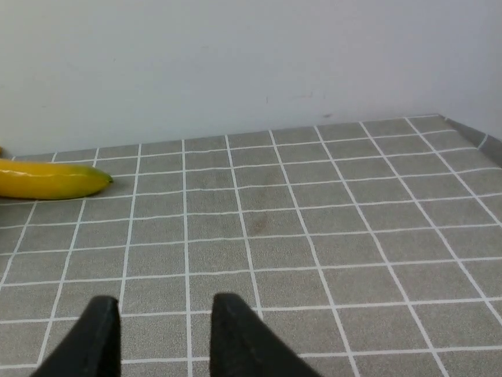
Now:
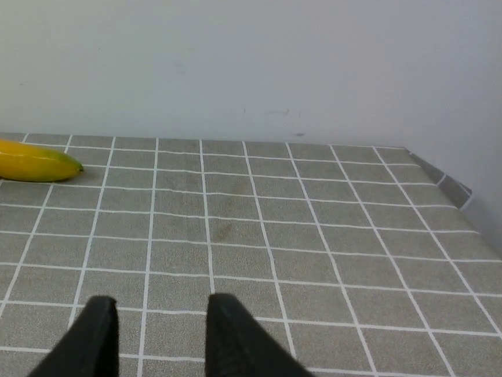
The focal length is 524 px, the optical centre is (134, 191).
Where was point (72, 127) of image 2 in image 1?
[97, 141]
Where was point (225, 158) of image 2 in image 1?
[253, 150]
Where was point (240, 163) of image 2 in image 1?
[269, 153]
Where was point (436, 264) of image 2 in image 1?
[486, 229]
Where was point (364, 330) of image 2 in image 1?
[416, 307]
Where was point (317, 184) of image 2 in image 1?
[351, 164]
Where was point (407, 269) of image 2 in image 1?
[455, 238]
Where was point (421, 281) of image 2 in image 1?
[472, 249]
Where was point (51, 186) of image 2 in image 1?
[83, 201]
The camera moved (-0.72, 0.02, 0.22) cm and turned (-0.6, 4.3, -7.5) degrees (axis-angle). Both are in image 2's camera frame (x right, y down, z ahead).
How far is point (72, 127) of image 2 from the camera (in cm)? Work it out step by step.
In image 1: (97, 141)
Lens distortion: small
Without the rotation = (97, 141) rotated by (0.6, -4.3, 7.5) degrees = (65, 128)
Parallax in x = 65 - 72 = -7 px, too small to triangulate
Estimated depth: about 54.3 cm
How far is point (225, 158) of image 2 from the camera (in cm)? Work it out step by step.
In image 1: (253, 150)
Lens distortion: small
Without the rotation = (253, 150) rotated by (0.6, -4.3, 7.5) degrees = (217, 158)
Parallax in x = 217 - 225 = -8 px, too small to triangulate
Estimated depth: about 49.7 cm
